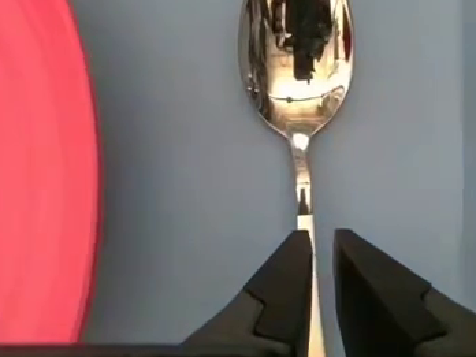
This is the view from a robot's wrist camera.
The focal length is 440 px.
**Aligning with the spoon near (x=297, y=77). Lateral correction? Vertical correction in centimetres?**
0.7 cm to the left, 3.7 cm up

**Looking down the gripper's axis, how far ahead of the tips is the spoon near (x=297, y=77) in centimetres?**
Around 2.9 cm

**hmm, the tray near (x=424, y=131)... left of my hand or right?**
Right

